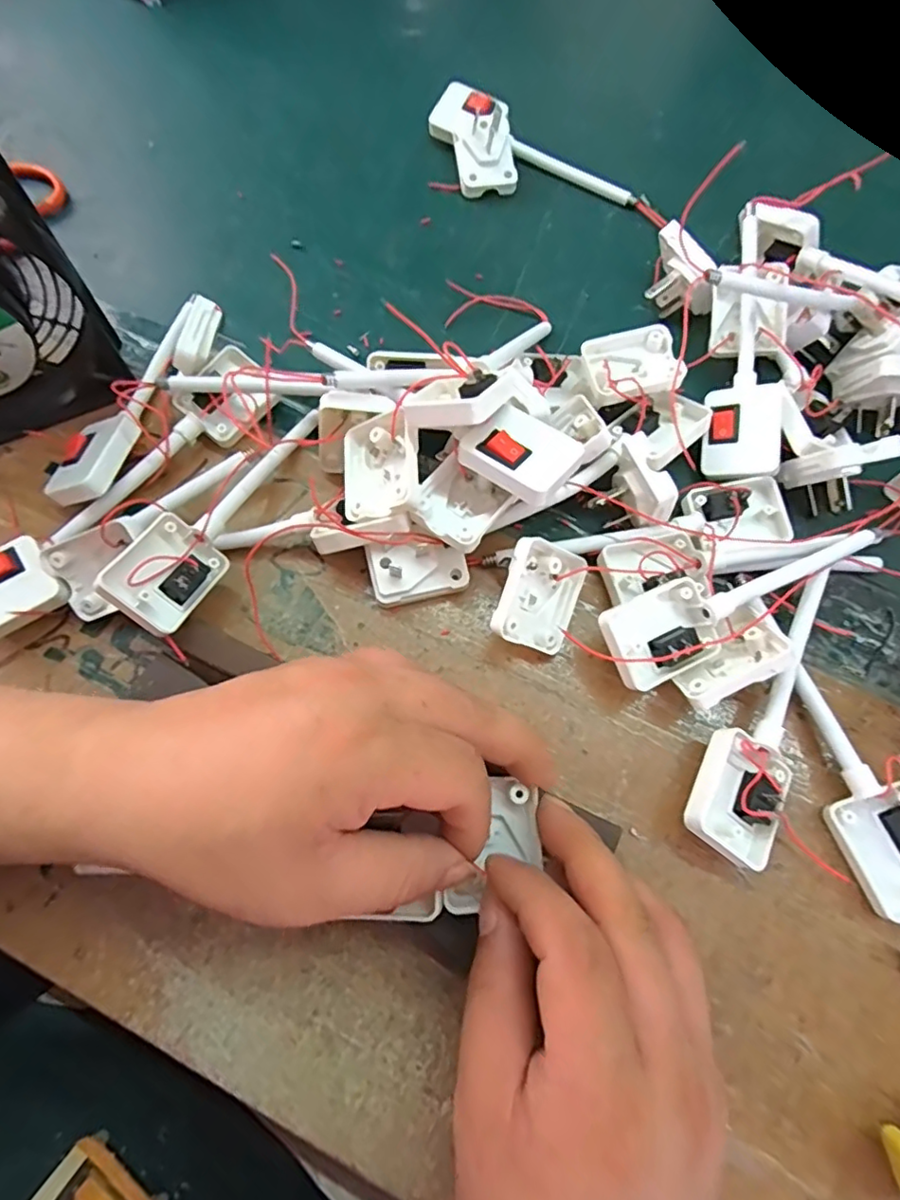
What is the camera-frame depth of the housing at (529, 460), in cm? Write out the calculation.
Opposite edges: (471, 428), (564, 482)
Physical size across the view: about 4.8 cm
Apparent size = sqrt((564 - 471)^2 + (482 - 428)^2) = 108 px
Focal length: about 590 px
Depth = focal length * physical size / apparent size = 590 * 4.8 / 108 = 26.2 cm
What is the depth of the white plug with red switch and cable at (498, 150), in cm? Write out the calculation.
Opposite edges: (451, 82), (630, 207)
Physical size across the view: about 14.7 cm
Apparent size = sqrt((630 - 451)^2 + (207 - 82)^2) = 218 px
Depth = focal length * physical size / apparent size = 590 * 14.7 / 218 = 39.8 cm
